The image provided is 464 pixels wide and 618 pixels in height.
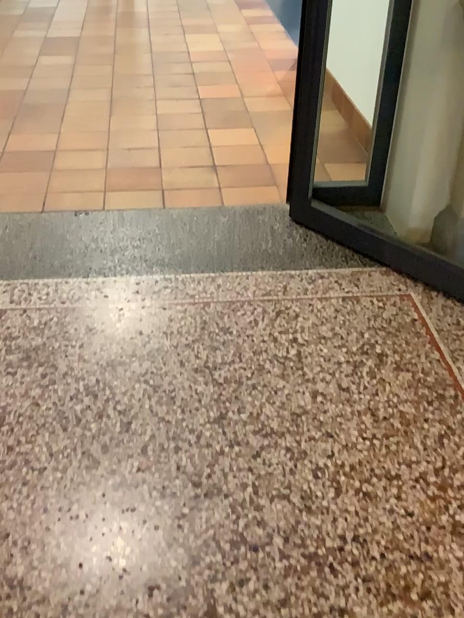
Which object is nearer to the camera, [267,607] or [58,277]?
[267,607]

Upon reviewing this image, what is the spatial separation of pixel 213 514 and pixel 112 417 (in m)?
0.44

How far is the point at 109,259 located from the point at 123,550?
1.31m

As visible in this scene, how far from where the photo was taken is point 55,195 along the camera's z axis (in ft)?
10.6

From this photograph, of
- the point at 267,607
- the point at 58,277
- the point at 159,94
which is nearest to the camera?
the point at 267,607

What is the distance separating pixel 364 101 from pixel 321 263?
1.22m

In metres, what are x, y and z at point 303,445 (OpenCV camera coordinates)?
(0.18, 0.36, 2.01)

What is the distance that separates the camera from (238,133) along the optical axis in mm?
3888

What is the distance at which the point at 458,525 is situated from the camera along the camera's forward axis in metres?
1.81

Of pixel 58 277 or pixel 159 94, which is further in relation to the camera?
pixel 159 94

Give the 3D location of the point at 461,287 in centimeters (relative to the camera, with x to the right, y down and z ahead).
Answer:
(76, -7, 259)

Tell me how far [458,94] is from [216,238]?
39.0 inches

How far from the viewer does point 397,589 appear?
1657mm

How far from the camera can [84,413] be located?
2.09m

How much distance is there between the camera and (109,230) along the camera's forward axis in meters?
2.97

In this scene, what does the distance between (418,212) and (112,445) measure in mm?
1522

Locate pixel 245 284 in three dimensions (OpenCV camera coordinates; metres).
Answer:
(0.05, -0.09, 2.67)

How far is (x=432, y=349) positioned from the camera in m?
2.38

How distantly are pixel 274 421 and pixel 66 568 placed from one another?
2.27 feet

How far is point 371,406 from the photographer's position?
2152 mm

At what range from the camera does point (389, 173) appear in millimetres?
2947

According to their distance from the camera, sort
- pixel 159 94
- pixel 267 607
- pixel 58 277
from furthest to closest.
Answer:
1. pixel 159 94
2. pixel 58 277
3. pixel 267 607
